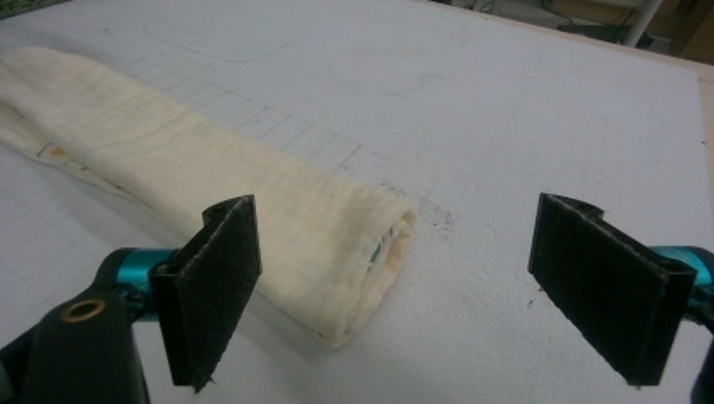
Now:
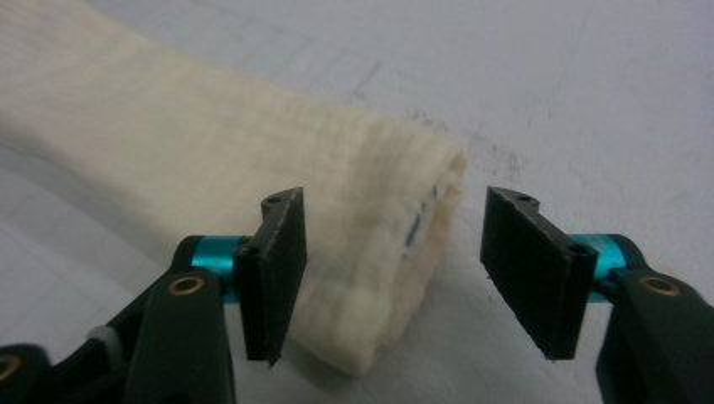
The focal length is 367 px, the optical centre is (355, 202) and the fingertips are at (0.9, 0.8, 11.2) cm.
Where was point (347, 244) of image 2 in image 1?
[331, 264]
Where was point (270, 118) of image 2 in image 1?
[286, 179]
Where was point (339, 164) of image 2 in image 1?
[331, 212]
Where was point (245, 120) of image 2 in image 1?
[268, 179]
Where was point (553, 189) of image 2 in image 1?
[474, 237]
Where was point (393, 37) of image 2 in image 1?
[371, 127]
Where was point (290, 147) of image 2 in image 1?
[299, 199]
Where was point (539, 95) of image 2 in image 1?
[471, 174]
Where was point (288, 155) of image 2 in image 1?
[297, 204]
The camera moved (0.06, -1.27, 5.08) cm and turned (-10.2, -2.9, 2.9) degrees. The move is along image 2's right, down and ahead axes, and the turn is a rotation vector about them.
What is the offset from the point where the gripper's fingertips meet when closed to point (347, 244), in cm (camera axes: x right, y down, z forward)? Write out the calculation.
Same point in image 1: (331, 264)
Lens distortion: small
With the camera's turn undone = (331, 264) rotated by (10.2, 2.9, -2.9) degrees = (351, 199)
Shift in y = 199 - 244 = -45 px
Pixels from centre = 199 - 202 = -3 px
Depth = (focal length * move down - pixels from centre * move ahead) / shift = (367 * (-1.27) - (-3) * 5.08) / (-45) = (-466.09 - (-15.24)) / (-45) = -450.85 / (-45) = 10.0 cm
Right of the camera = (x - centre x) * depth / focal length = (347 - 355) * 10.0 / 367 = -0.2 cm
Down from the camera = (y - centre y) * depth / focal length = (244 - 202) * 10.0 / 367 = 1.1 cm
From the fingertips = (right, down, depth) - fingertips = (-0.2, 1.1, 10.0) - (0.9, 0.8, 11.2) = (-1.1, 0.3, -1.2) cm
Between the fingers? yes
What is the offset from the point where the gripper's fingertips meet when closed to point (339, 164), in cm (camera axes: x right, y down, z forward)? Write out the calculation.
Same point in image 1: (331, 212)
Lens distortion: small
With the camera's turn undone = (331, 212) rotated by (10.2, 2.9, -2.9) degrees = (348, 147)
Shift in y = 147 - 164 = -17 px
Pixels from centre = 147 - 202 = -55 px
Depth = (focal length * move down - pixels from centre * move ahead) / shift = (367 * (-1.27) - (-55) * 5.08) / (-17) = (-466.09 - (-279.4)) / (-17) = -186.69 / (-17) = 11.0 cm
Right of the camera = (x - centre x) * depth / focal length = (339 - 355) * 11.0 / 367 = -0.5 cm
Down from the camera = (y - centre y) * depth / focal length = (164 - 202) * 11.0 / 367 = -1.1 cm
From the fingertips = (right, down, depth) - fingertips = (-0.5, -1.1, 11.0) - (0.9, 0.8, 11.2) = (-1.4, -1.9, -0.2) cm
Between the fingers? no
